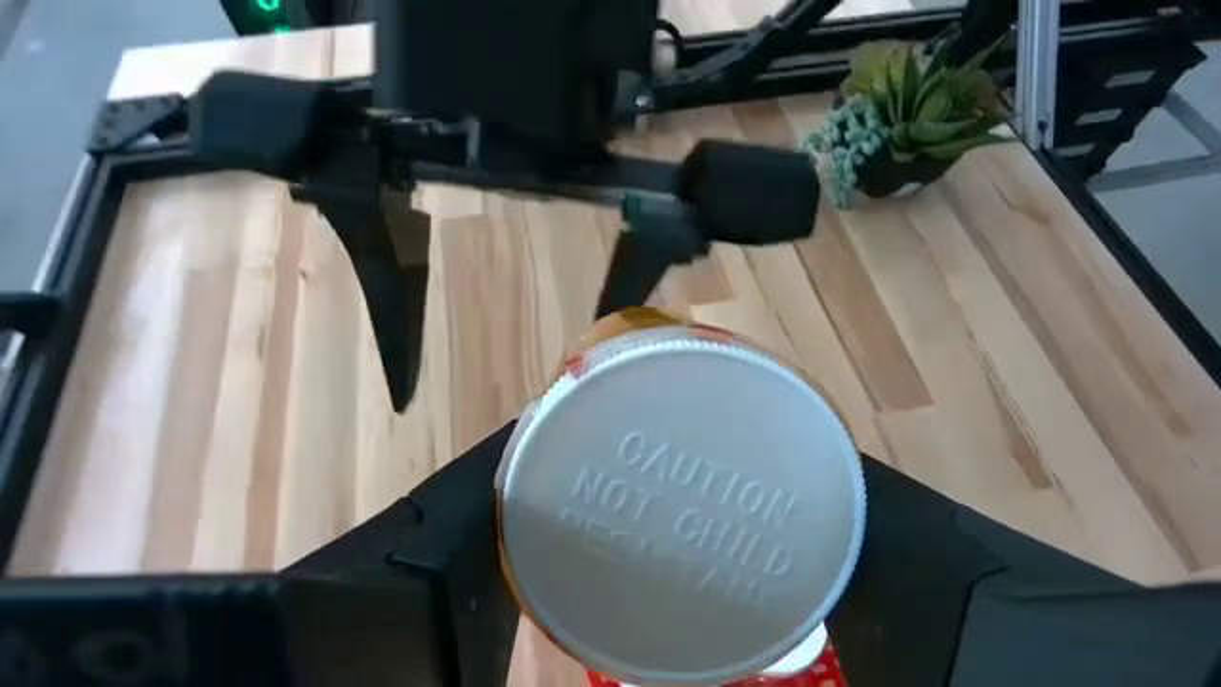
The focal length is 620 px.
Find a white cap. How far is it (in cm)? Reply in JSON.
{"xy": [683, 479], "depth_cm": 7.4}
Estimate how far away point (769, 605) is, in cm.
7.5
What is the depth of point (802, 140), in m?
0.518
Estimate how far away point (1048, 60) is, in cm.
50.5
